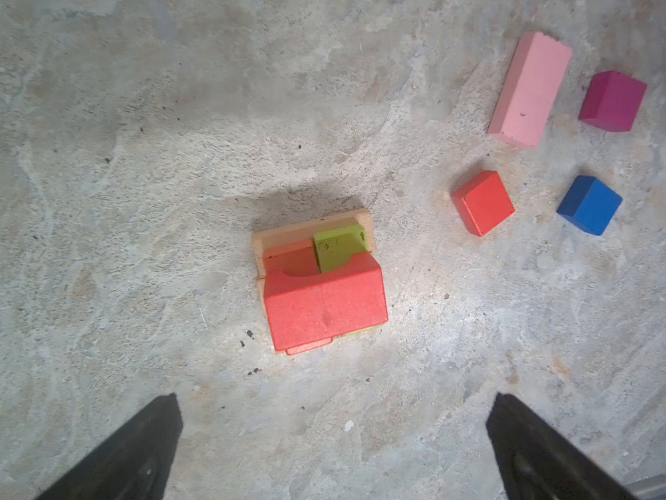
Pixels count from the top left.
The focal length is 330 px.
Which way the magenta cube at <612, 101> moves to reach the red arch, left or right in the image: left.
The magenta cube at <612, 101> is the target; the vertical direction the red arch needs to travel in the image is up.
